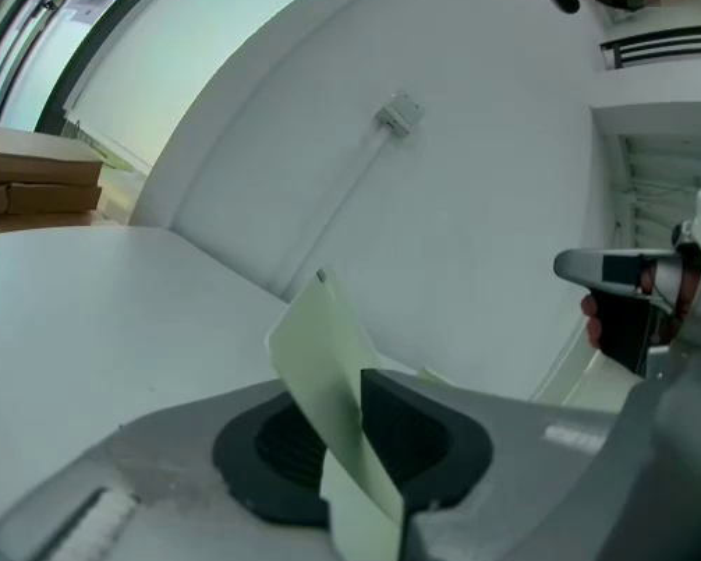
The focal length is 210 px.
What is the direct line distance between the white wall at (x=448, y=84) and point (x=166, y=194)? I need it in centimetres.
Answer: 73.1 cm
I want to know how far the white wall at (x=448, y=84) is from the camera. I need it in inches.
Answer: 15.7 in
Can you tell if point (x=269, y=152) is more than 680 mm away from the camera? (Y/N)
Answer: N
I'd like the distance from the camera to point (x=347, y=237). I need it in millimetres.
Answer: 473 mm
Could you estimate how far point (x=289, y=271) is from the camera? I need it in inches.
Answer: 18.0 in
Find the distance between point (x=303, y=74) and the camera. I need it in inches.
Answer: 12.7 in
